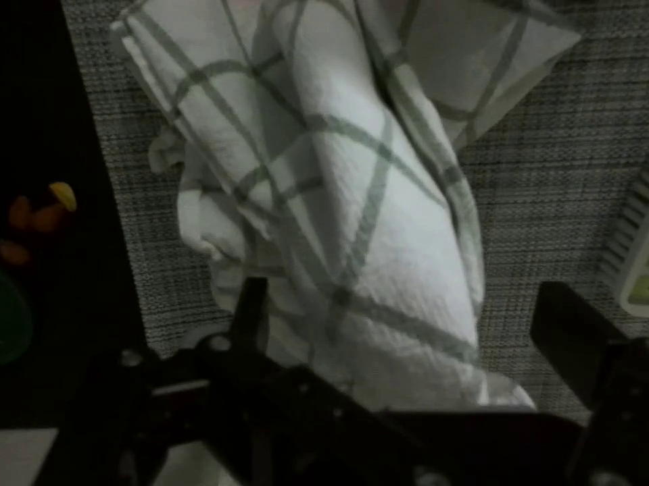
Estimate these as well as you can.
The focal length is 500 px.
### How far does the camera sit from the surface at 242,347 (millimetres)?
115 millimetres

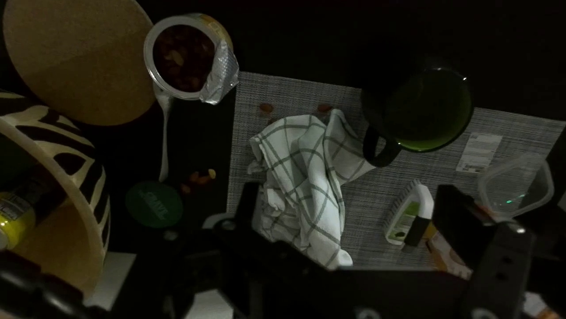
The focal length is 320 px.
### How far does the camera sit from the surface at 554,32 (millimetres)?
383 millimetres

